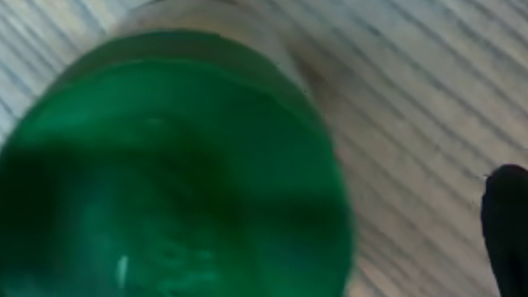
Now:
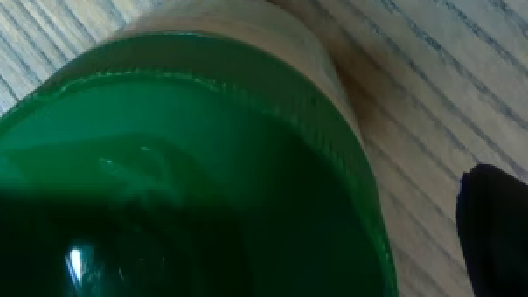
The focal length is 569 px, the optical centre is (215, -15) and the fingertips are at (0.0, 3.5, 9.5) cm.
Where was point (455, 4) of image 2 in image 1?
out of view
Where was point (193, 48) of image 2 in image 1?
[183, 41]
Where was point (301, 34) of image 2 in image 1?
[263, 28]
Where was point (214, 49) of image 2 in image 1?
[200, 42]
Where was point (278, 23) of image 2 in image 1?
[244, 20]
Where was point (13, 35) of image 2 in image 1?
out of view
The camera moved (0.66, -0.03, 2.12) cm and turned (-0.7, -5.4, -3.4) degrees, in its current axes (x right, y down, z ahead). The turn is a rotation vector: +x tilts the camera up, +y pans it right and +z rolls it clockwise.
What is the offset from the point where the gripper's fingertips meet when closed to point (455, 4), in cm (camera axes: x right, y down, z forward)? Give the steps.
In image 1: out of view, so can't triangulate
Depth ≈ 15.0 cm
Right of the camera = (x - centre x) · depth / focal length = (455 - 215) · 15.0 / 569 = 6.3 cm
Down from the camera = (y - centre y) · depth / focal length = (4 - (-15)) · 15.0 / 569 = 0.5 cm
From the fingertips = (right, down, depth) - fingertips = (6.3, 0.5, 15.0) - (0.0, 3.5, 9.5) = (6.3, -3.0, 5.5) cm
Between the fingers? no
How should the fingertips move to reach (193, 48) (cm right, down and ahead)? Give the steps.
In image 1: (183, 41)
Lens distortion: small
Without the rotation = (183, 41) rotated by (0.7, 5.4, 3.4) degrees = (234, 34)
Disparity in x = 234 - 193 = 41 px
Pixels from centre = 234 - 215 = 19 px
Depth = (focal length · move right - pixels from centre · move ahead) / disparity = (569 · 0.66 - 19 · 2.12) / 41 = (375.54 - 40.28) / 41 = 335.26 / 41 = 8.2 cm
Right of the camera = (x - centre x) · depth / focal length = (193 - 215) · 8.2 / 569 = -0.3 cm
Down from the camera = (y - centre y) · depth / focal length = (48 - (-15)) · 8.2 / 569 = 0.9 cm
From the fingertips = (right, down, depth) - fingertips = (-0.3, 0.9, 8.2) - (0.0, 3.5, 9.5) = (-0.3, -2.6, -1.3) cm
Between the fingers? no
